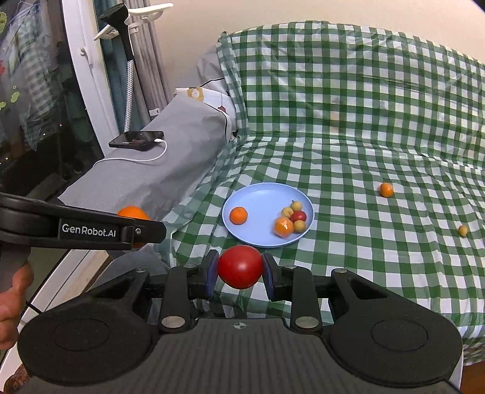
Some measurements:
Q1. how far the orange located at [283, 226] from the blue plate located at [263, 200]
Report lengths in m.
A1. 0.117 metres

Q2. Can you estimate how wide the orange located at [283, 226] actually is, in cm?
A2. 3.8 centimetres

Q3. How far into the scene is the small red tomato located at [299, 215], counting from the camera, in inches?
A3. 18.0 inches

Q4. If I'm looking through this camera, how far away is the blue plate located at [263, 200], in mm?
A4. 530 millimetres

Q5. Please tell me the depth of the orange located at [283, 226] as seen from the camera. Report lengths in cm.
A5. 42.9 centimetres

